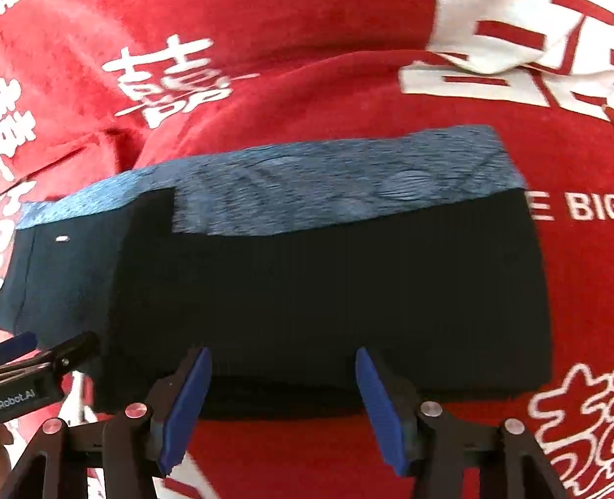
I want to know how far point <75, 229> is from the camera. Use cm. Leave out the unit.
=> 27.1
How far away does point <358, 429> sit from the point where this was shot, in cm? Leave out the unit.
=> 15.8
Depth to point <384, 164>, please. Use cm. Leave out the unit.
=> 17.5
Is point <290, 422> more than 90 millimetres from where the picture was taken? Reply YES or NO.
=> YES
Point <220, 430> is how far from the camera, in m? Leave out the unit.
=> 0.173
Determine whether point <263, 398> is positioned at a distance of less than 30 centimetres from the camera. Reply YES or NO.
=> YES
